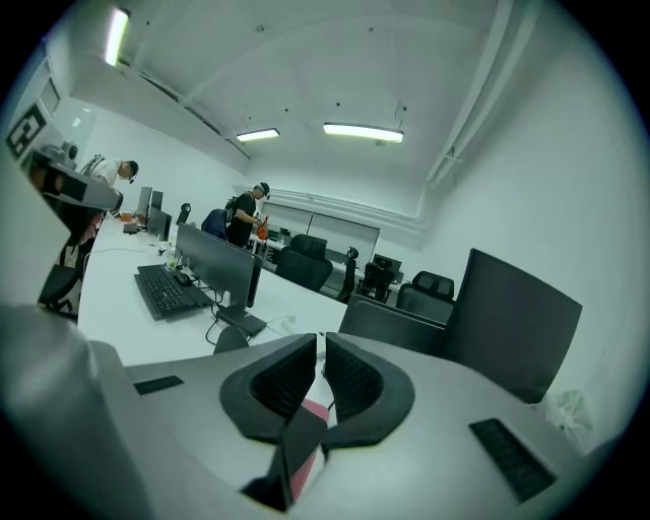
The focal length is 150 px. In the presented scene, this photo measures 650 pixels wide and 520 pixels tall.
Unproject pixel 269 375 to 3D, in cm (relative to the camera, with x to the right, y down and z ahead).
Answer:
(-2.6, 5.8, 6.2)

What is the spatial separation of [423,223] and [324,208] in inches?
89.63

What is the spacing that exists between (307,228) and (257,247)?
4.713 ft

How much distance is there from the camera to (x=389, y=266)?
2.361 meters

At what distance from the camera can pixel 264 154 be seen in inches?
161.51

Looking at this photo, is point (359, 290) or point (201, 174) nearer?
point (359, 290)

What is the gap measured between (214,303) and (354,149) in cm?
363.9

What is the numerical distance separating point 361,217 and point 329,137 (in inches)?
74.92

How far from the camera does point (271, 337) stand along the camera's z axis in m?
0.515

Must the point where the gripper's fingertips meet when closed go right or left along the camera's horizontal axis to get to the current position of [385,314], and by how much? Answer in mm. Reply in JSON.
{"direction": "right", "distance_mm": 180}

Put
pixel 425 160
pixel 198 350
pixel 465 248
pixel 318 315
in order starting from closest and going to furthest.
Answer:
pixel 198 350, pixel 318 315, pixel 465 248, pixel 425 160

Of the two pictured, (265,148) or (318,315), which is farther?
(265,148)

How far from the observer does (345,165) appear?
129.47 inches

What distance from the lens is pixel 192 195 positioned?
2.990 m

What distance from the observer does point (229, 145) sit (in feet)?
11.322

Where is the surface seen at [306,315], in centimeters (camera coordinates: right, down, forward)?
(-8.8, 30.3, 76.9)

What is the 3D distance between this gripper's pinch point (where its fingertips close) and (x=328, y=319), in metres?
0.739

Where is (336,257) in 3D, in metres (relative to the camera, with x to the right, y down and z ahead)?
(0.325, -0.001, 3.636)

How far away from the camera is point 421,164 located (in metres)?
2.492

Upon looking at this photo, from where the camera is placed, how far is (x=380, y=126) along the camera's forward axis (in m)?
2.077

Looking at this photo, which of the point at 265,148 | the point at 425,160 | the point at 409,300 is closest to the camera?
the point at 409,300

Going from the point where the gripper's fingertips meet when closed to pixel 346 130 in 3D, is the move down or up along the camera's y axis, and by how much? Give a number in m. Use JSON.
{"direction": "up", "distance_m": 1.895}

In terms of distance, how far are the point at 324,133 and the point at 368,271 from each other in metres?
2.930

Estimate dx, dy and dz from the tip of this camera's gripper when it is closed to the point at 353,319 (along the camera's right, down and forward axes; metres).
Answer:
(0.097, 0.129, 0.319)

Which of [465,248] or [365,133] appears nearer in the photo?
[465,248]

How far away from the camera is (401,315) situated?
14.98 inches

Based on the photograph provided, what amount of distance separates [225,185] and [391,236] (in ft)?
15.417
